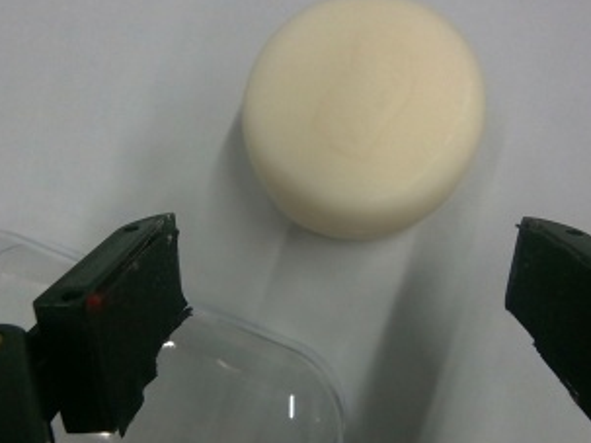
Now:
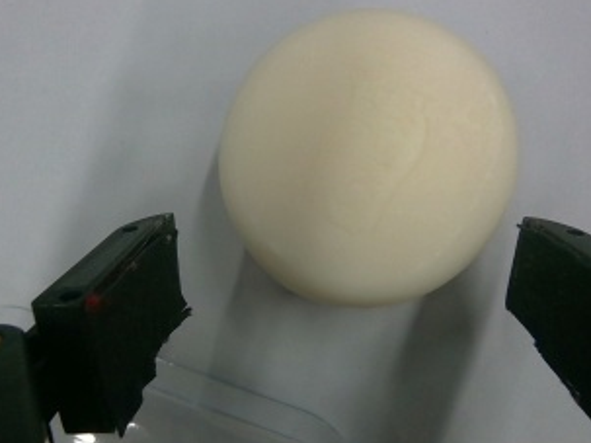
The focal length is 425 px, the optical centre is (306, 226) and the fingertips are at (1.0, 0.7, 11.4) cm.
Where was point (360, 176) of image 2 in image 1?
[358, 114]
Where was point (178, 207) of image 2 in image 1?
[203, 158]
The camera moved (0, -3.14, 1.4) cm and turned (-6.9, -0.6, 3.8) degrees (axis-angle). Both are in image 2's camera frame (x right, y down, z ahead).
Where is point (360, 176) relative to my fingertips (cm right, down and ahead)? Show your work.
Same point in image 1: (358, 114)
Lens distortion: small
With the camera's turn undone = (358, 114) rotated by (6.9, 0.6, -3.8) degrees = (355, 53)
Parallax in y = 53 − 176 = -123 px
Pixels from centre = 53 − 226 = -173 px
Depth = (focal length × move down − pixels from centre × move ahead) ÷ parallax = (425 × (-3.14) − (-173) × 1.4) ÷ (-123) = (-1334.5 − (-242.2)) ÷ (-123) = -1092.3 ÷ (-123) = 8.9 cm
Right of the camera = (x − centre x) × depth ÷ focal length = (360 − 306) × 8.9 ÷ 425 = 1.1 cm
Down from the camera = (y − centre y) × depth ÷ focal length = (176 − 226) × 8.9 ÷ 425 = -1.0 cm
Offset = (right, down, depth) − fingertips = (1.1, -1.0, 8.9) − (1.0, 0.7, 11.4) = (0.1, -1.7, -2.5) cm
Between the fingers? no
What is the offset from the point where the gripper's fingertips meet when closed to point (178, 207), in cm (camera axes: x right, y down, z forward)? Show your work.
Same point in image 1: (203, 158)
Lens distortion: small
With the camera's turn undone = (203, 158) rotated by (6.9, 0.6, -3.8) degrees = (199, 112)
Parallax in y = 112 − 207 = -95 px
Pixels from centre = 112 − 226 = -114 px
Depth = (focal length × move down − pixels from centre × move ahead) ÷ parallax = (425 × (-3.14) − (-114) × 1.4) ÷ (-95) = (-1334.5 − (-159.6)) ÷ (-95) = -1174.9 ÷ (-95) = 12.4 cm
Right of the camera = (x − centre x) × depth ÷ focal length = (178 − 306) × 12.4 ÷ 425 = -3.7 cm
Down from the camera = (y − centre y) × depth ÷ focal length = (207 − 226) × 12.4 ÷ 425 = -0.6 cm
Offset = (right, down, depth) − fingertips = (-3.7, -0.6, 12.4) − (1.0, 0.7, 11.4) = (-4.7, -1.3, 1.0) cm
Between the fingers? maybe
